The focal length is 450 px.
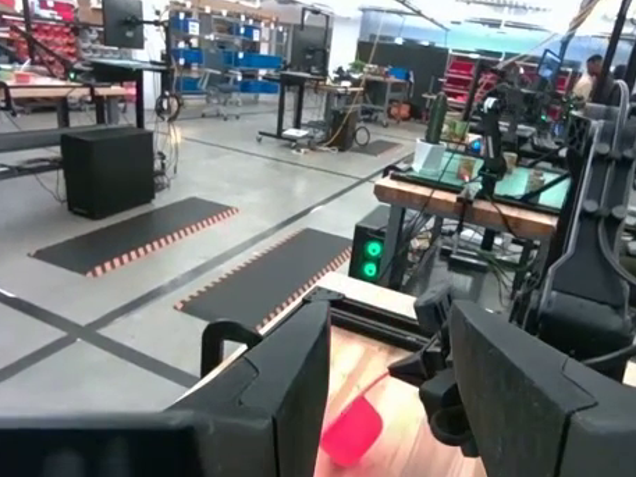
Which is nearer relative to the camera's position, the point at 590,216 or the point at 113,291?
the point at 590,216

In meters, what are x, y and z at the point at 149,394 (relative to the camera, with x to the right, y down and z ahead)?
(-0.642, 0.598, 1.768)

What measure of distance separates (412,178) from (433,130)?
327 mm

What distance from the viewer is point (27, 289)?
93.76 inches

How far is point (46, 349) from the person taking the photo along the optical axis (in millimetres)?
1963

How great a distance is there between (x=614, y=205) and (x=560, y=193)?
1488 mm

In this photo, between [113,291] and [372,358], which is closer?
[372,358]

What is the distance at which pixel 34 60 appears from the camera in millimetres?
3537

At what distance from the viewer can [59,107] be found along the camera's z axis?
3596 mm

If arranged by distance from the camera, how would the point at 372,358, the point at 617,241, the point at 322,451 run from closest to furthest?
the point at 617,241 → the point at 322,451 → the point at 372,358

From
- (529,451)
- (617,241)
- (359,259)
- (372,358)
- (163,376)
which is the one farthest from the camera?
(359,259)

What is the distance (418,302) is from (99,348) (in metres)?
1.91

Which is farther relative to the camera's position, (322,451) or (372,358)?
(372,358)

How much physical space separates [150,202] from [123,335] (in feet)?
6.30

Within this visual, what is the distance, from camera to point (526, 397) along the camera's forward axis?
0.220ft

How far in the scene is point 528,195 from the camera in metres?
1.69

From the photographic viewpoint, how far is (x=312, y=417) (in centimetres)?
8.0

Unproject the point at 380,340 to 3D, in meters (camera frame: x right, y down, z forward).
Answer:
(0.106, 0.171, 0.750)

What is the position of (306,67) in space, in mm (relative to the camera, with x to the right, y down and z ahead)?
(-131, -2155, 5725)

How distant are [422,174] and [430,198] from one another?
10.19 inches

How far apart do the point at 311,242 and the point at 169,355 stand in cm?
153.6

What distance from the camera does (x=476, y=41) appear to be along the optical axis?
506.8cm

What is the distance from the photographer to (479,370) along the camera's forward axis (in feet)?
0.28
